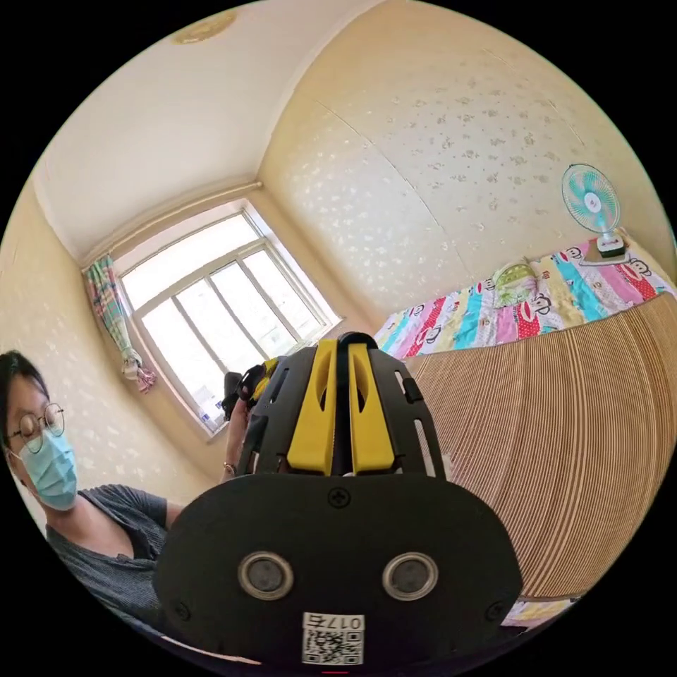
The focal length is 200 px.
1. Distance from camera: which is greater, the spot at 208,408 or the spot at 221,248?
spot at 221,248
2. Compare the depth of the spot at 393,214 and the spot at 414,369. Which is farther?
spot at 393,214
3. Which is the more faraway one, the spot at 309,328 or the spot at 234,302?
spot at 309,328
